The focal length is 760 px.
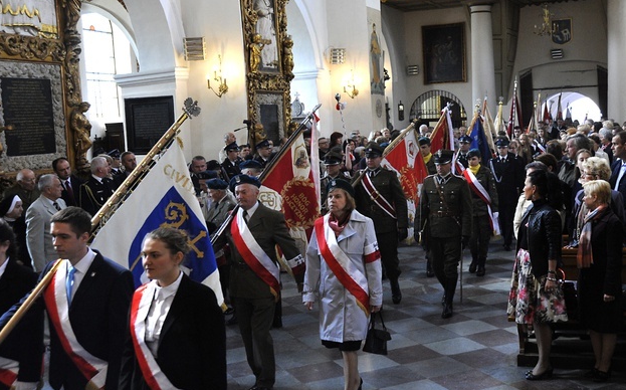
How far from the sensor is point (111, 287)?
12.7 ft

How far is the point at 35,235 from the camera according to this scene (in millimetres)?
7450

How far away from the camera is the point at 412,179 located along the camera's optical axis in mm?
10846

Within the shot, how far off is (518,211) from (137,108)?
8.24 m

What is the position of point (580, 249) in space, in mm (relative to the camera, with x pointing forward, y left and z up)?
(5856, -2084, -427)

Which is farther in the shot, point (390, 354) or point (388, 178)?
point (388, 178)

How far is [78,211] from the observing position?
3946 millimetres

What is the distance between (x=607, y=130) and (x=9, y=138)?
9.14 m

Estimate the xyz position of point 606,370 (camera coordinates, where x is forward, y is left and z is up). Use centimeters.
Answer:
(590, -231, -138)

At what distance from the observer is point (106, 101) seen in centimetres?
2324

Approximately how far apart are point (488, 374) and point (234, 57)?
9101 millimetres

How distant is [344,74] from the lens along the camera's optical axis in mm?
18320

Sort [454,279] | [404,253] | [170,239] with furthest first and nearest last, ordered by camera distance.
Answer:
[404,253], [454,279], [170,239]

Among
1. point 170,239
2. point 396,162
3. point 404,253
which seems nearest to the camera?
point 170,239

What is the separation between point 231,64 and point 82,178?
4.68 metres

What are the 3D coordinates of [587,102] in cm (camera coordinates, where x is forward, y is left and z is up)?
(3565, -1297, 440)

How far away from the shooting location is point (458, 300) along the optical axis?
893 cm

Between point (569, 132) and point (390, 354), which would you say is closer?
point (390, 354)

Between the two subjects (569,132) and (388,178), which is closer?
(388,178)

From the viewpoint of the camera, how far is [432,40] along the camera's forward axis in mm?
28545

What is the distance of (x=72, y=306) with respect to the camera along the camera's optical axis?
383 cm

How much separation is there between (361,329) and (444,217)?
3252mm

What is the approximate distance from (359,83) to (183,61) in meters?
6.29
